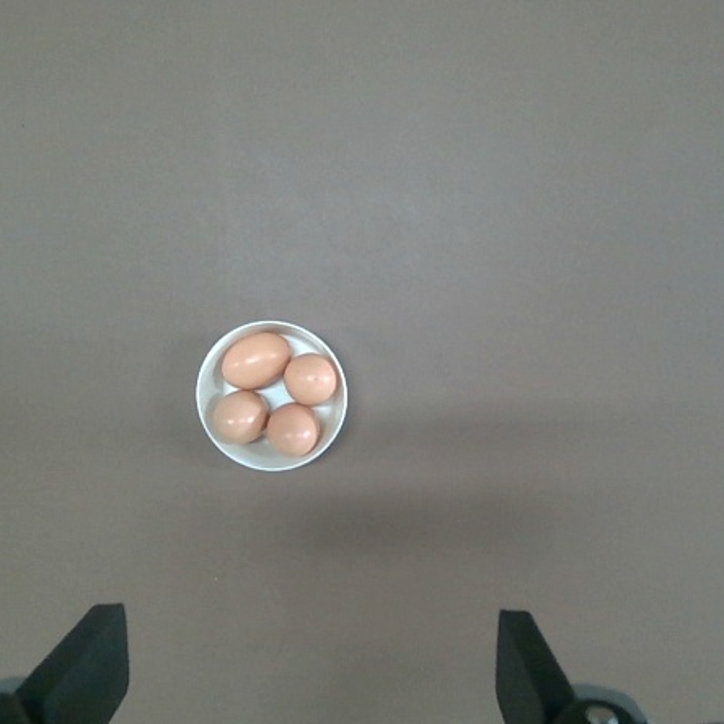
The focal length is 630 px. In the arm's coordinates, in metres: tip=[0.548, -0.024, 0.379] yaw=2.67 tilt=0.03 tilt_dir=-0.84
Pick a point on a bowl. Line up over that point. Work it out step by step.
Bowl: at (255, 455)
Spot straight below the gripper: (356, 416)
Error right in the image ≈ -0.081 m
Error up in the image ≈ -0.026 m
Image right, in the arm's axes = (cos(yaw), sin(yaw)) = (cos(2.67), sin(2.67)) = (-0.891, 0.454)
Image up, in the arm's axes = (-sin(yaw), cos(yaw)) = (-0.454, -0.891)
Move = error right * image right + error up * image up = -0.081 * (-0.891, 0.454) + (-0.026) * (-0.454, -0.891) = (0.084, -0.014) m
New position = tip + move = (0.548, -0.024) + (0.084, -0.014) = (0.632, -0.038) m
Length of the move = sqrt(0.084^2 + (-0.014)^2) = 0.085 m
Lined up to begin with (within 0.02 m)? 0.085 >= 0.02, so no
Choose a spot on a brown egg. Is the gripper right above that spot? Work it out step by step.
Brown egg: at (310, 375)
Spot straight below the gripper: (356, 416)
Error right in the image ≈ -0.034 m
Error up in the image ≈ 0.040 m
Image right, in the arm's axes = (cos(yaw), sin(yaw)) = (cos(2.67), sin(2.67)) = (-0.891, 0.454)
Image up, in the arm's axes = (-sin(yaw), cos(yaw)) = (-0.454, -0.891)
Move = error right * image right + error up * image up = -0.034 * (-0.891, 0.454) + 0.040 * (-0.454, -0.891) = (0.012, -0.051) m
New position = tip + move = (0.548, -0.024) + (0.012, -0.051) = (0.560, -0.075) m
Length of the move = sqrt(0.012^2 + (-0.051)^2) = 0.052 m
Lined up (within 0.02 m)? 0.052 >= 0.02, so no
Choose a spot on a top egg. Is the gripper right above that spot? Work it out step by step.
Top egg: at (255, 359)
Spot straight below the gripper: (356, 416)
Error right in the image ≈ -0.079 m
Error up in the image ≈ 0.053 m
Image right, in the arm's axes = (cos(yaw), sin(yaw)) = (cos(2.67), sin(2.67)) = (-0.891, 0.454)
Image up, in the arm's axes = (-sin(yaw), cos(yaw)) = (-0.454, -0.891)
Move = error right * image right + error up * image up = -0.079 * (-0.891, 0.454) + 0.053 * (-0.454, -0.891) = (0.046, -0.083) m
New position = tip + move = (0.548, -0.024) + (0.046, -0.083) = (0.594, -0.107) m
Length of the move = sqrt(0.046^2 + (-0.083)^2) = 0.095 m
Lined up (within 0.02 m)? 0.095 >= 0.02, so no
